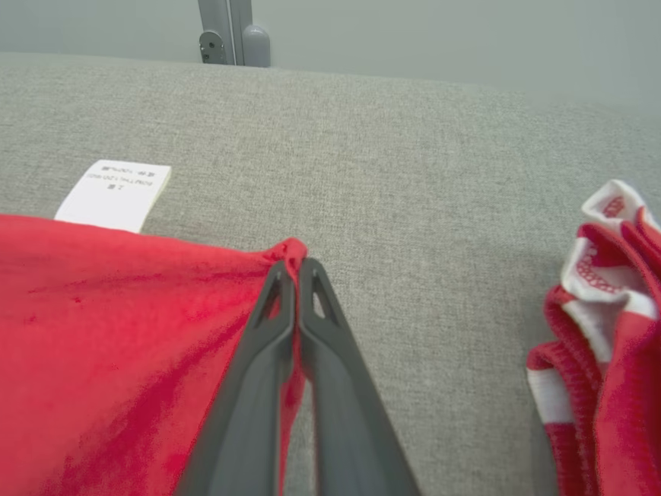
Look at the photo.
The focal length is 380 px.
Say how far the surface at column 469, row 111 is from the surface at column 408, row 267. [cm] Roughly is fine. Around 14 cm.
So how far away from us is the surface at column 469, row 111 in this picture, in cm? Roughly is fine. Around 26 cm.
How far does the surface at column 559, row 462 sit from the surface at column 351, row 71, in cm? Roughly is fine. Around 56 cm.
the surface at column 559, row 462 further from lens than the surface at column 473, row 358
Reply YES or NO. NO.
